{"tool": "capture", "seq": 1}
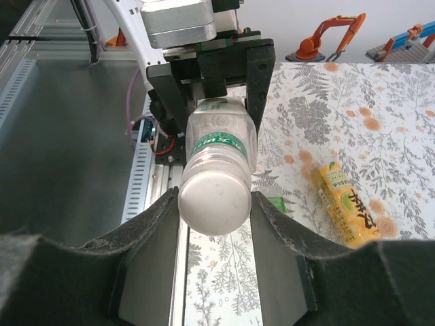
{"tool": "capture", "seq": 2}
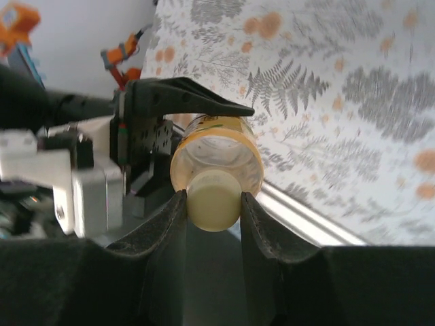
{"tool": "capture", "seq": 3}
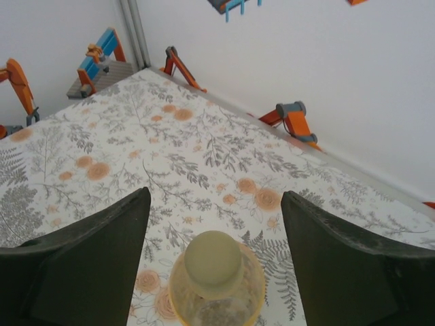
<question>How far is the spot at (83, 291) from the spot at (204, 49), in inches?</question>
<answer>22.4 inches.</answer>
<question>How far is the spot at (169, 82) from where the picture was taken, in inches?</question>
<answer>25.7 inches.</answer>
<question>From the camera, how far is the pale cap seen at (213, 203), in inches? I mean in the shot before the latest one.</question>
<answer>5.4 inches.</answer>
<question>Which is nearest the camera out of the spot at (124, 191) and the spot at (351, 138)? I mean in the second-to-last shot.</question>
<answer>The spot at (124, 191).</answer>
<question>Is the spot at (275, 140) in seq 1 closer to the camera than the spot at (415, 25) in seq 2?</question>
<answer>No.</answer>
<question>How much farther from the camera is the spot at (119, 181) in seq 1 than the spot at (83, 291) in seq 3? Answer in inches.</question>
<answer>19.1 inches.</answer>
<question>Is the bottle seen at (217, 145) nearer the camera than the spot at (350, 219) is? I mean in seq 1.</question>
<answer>Yes.</answer>
